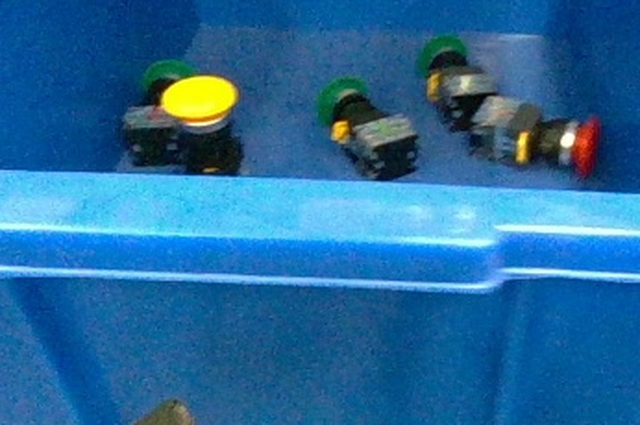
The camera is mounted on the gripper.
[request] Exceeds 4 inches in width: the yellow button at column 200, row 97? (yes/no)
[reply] no
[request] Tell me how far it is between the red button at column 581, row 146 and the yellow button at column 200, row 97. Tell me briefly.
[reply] Just about 9 inches.
